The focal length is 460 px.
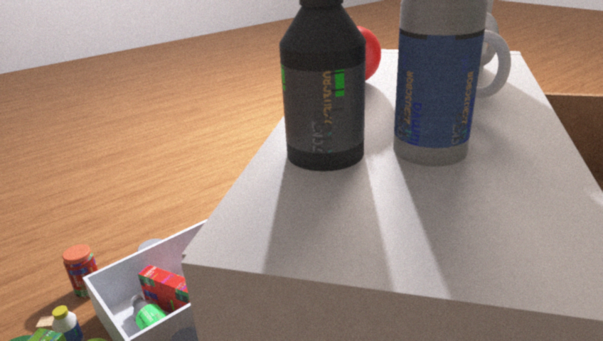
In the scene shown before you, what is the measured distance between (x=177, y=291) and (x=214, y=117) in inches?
52.12

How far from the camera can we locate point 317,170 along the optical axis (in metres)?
0.34

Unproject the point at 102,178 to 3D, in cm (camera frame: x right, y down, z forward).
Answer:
(-76.5, 3.1, 176.6)

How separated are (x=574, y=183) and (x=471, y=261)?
11.8cm

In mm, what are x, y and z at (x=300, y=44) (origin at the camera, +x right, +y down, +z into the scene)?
(-1, -83, 300)

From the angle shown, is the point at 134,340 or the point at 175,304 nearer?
the point at 134,340

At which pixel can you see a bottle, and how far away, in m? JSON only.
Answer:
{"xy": [323, 87], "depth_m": 0.306}

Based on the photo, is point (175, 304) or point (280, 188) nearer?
point (280, 188)

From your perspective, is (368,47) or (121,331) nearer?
(368,47)

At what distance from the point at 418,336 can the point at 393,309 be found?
0.069 feet

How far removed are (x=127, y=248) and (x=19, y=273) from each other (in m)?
0.29

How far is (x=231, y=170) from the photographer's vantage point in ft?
5.81

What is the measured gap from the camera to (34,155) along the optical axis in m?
1.98

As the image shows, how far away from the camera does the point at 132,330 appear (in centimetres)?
108.7

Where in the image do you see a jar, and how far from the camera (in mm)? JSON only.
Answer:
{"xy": [79, 267], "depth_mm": 1144}

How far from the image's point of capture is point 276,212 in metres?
0.29

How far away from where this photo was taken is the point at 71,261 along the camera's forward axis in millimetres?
1134

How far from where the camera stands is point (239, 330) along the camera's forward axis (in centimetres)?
26.9

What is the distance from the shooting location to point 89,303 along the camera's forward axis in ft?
3.86
